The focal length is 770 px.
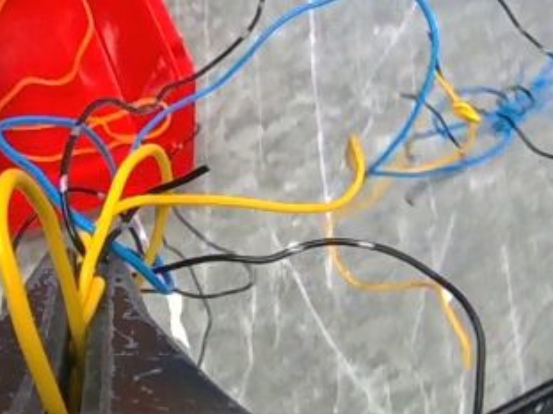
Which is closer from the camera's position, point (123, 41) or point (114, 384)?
point (114, 384)

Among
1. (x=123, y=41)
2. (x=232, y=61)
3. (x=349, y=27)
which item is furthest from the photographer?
(x=349, y=27)

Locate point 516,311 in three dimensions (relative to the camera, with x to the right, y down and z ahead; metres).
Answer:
(0.148, 0.066, 0.528)

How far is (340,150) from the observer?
1.658 ft

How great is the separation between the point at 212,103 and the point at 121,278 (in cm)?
36.0

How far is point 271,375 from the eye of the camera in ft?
1.46

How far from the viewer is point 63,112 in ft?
1.40

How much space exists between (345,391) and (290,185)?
4.92 inches

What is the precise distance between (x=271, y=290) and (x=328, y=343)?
0.149 ft

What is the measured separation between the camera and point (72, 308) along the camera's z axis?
0.11m

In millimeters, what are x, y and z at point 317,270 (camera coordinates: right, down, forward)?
(22, 38, 474)

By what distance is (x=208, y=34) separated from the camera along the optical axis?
1.595 feet

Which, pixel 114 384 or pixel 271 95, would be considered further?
pixel 271 95

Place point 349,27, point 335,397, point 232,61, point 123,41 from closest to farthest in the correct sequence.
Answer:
point 123,41 < point 335,397 < point 232,61 < point 349,27

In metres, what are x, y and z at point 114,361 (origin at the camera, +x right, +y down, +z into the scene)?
(-0.019, 0.018, 0.088)

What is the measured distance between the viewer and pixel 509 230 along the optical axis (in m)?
0.54

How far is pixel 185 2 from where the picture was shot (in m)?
0.49

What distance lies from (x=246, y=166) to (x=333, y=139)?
0.07 m

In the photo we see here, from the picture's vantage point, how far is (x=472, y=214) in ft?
1.75

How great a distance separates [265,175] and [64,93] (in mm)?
132

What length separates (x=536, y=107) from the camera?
0.58 meters

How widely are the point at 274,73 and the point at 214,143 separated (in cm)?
6.7

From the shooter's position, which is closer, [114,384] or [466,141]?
[114,384]
